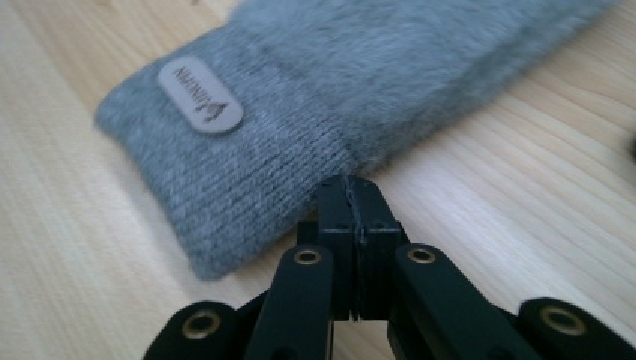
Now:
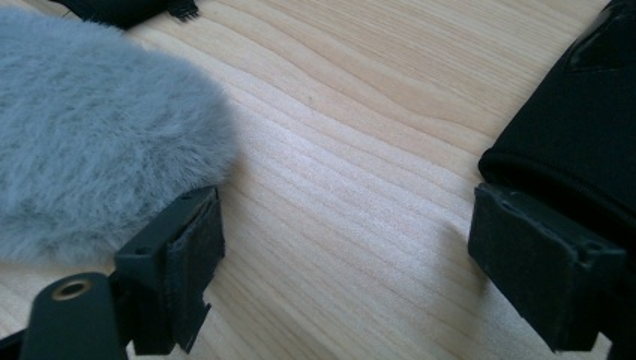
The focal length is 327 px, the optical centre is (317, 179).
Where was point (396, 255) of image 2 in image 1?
[539, 208]
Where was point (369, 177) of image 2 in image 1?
[519, 139]
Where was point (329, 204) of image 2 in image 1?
[481, 157]
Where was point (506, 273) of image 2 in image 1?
on the gripper
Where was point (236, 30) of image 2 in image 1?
out of view
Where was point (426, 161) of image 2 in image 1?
[575, 131]
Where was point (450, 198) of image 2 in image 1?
[595, 167]
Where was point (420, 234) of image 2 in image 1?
[563, 194]
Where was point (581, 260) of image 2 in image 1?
on the gripper
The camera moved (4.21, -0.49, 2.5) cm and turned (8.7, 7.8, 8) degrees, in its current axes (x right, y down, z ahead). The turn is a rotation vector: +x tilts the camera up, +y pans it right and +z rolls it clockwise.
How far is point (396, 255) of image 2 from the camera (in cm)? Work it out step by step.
Same point in image 1: (539, 208)
Lens distortion: small
Without the rotation = (539, 208) rotated by (-8.7, -7.8, -8) degrees = (487, 228)
Shift in x = 487 - 396 = 91 px
Pixels from centre = 487 - 317 = 170 px
Depth = (focal length × move right - pixels from centre × move ahead) / shift = (327 × 4.21 - 170 × 2.5) / 91 = (1376.67 - 425) / 91 = 951.67 / 91 = 10.5 cm
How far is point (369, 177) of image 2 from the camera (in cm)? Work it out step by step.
Same point in image 1: (519, 139)
Lens distortion: small
Without the rotation = (519, 139) rotated by (-8.7, -7.8, -8) degrees = (457, 167)
Shift in x = 457 - 369 = 88 px
Pixels from centre = 457 - 317 = 140 px
Depth = (focal length × move right - pixels from centre × move ahead) / shift = (327 × 4.21 - 140 × 2.5) / 88 = (1376.67 - 350) / 88 = 1026.67 / 88 = 11.7 cm
